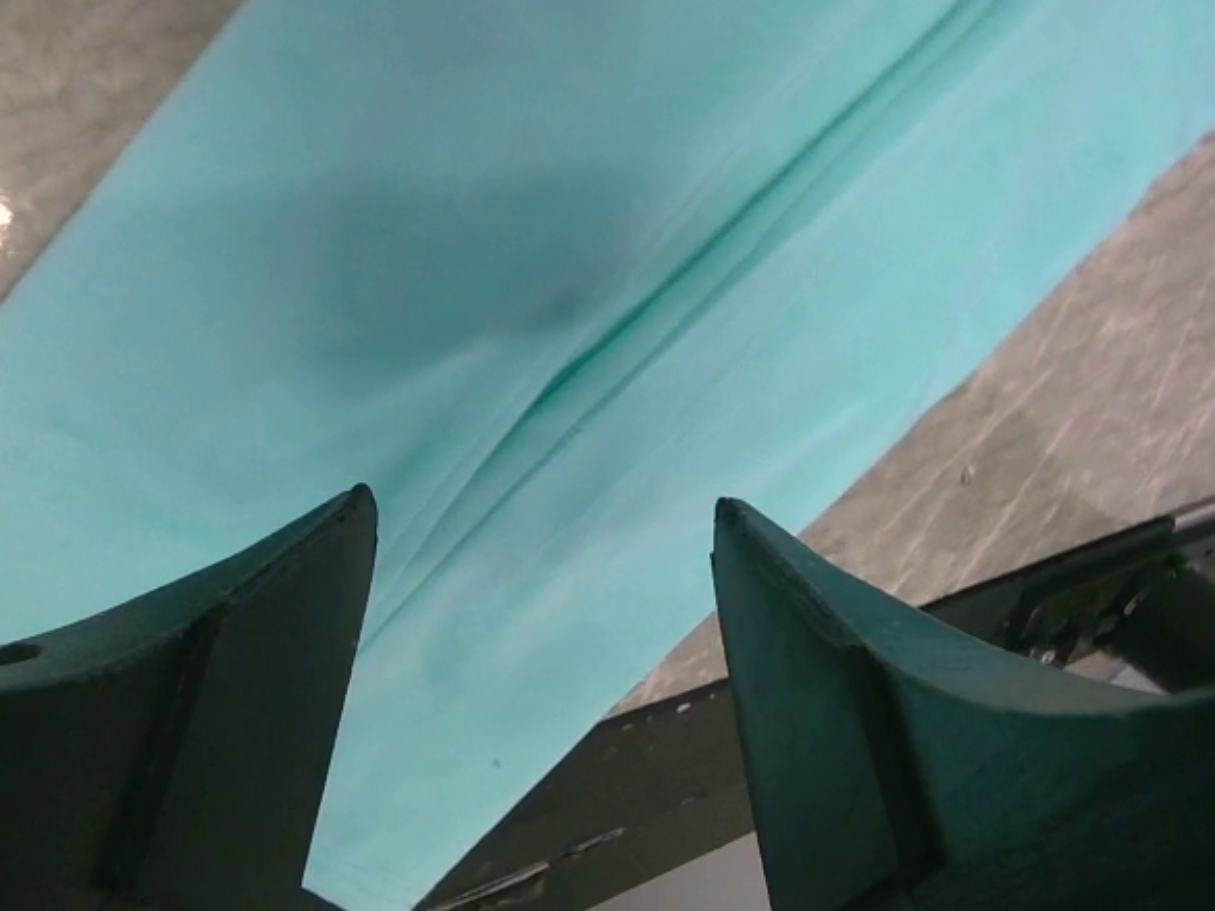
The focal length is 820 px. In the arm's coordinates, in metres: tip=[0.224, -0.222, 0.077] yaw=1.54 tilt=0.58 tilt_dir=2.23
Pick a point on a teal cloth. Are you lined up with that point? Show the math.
Teal cloth: at (564, 229)
Going straight down, the gripper lands at: (429, 367)
Offset right in the image: about 0.036 m
Offset up in the image: about 0.031 m
Image right, in the arm's axes = (cos(yaw), sin(yaw)) = (cos(1.54), sin(1.54)) = (0.031, 1.000)
Image up, in the arm's axes = (-sin(yaw), cos(yaw)) = (-1.000, 0.031)
Move = offset right * image right + offset up * image up = 0.036 * (0.031, 1.000) + 0.031 * (-1.000, 0.031) = (-0.030, 0.037) m
New position = tip + move = (0.224, -0.222) + (-0.030, 0.037) = (0.194, -0.185) m
Length of the move = sqrt((-0.030)^2 + 0.037^2) = 0.048 m
Lined up (within 0.02 m)? 0.048 >= 0.02, so no
